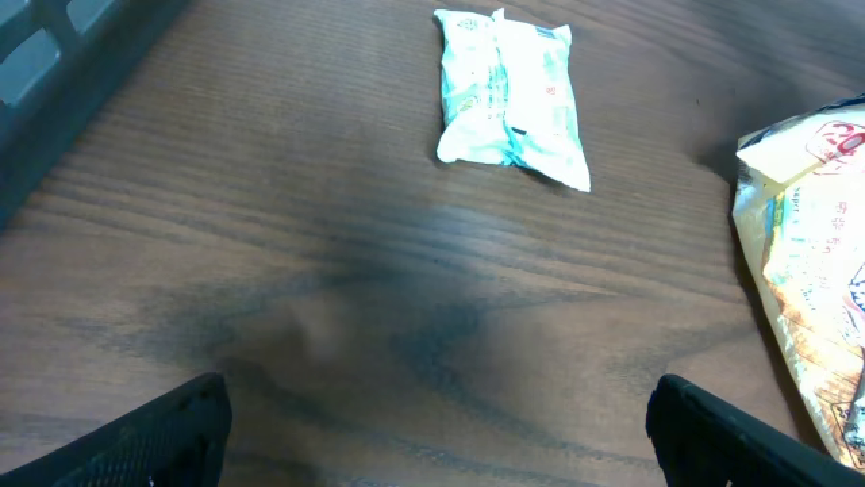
the packet at <508, 103> separation from fingertips (centimeters) = 18.3
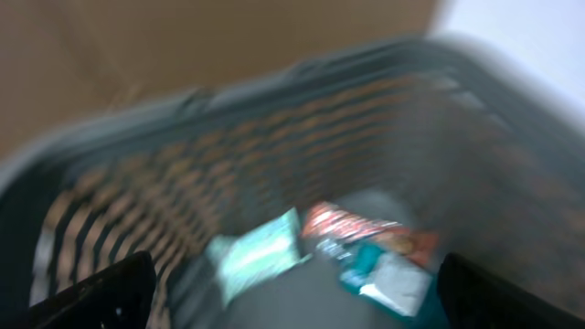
the teal packet at <382, 278> separation from fingertips (centimeters) = 30.8
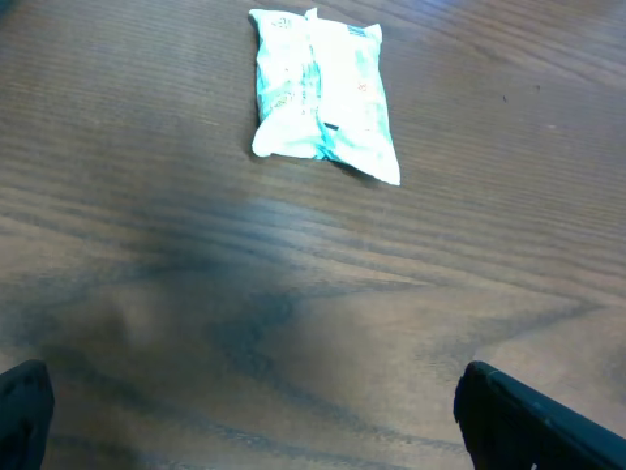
the pale teal plastic packet at <321, 98> separation from fingertips (centimeters) = 18.4
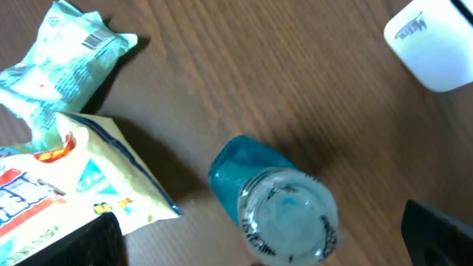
the barcode at <100, 36> separation from fingertips (centimeters) = 23.4
